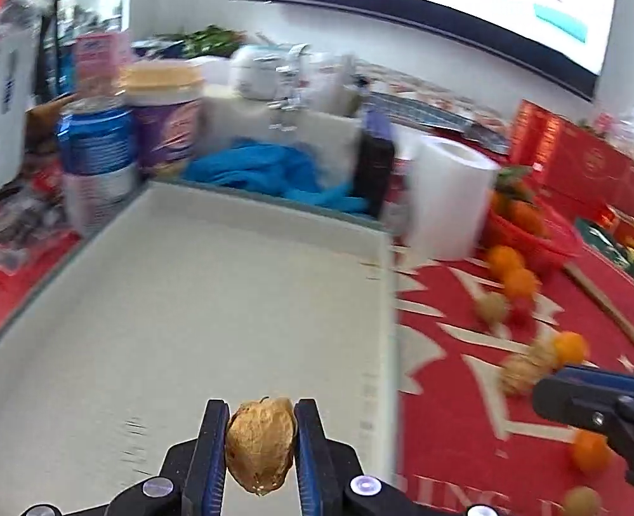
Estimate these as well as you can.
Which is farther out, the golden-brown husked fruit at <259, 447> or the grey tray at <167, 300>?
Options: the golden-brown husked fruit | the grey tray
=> the grey tray
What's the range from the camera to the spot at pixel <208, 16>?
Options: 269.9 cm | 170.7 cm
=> 170.7 cm
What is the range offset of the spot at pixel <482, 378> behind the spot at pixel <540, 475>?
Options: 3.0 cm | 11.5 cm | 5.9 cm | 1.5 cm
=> 5.9 cm
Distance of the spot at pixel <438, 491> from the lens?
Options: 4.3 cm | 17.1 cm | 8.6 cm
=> 17.1 cm
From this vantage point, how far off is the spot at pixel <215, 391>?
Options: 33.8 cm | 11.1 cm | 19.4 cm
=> 19.4 cm
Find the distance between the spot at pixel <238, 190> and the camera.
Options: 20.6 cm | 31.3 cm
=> 31.3 cm
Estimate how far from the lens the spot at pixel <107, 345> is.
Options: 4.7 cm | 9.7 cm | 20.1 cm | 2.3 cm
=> 20.1 cm
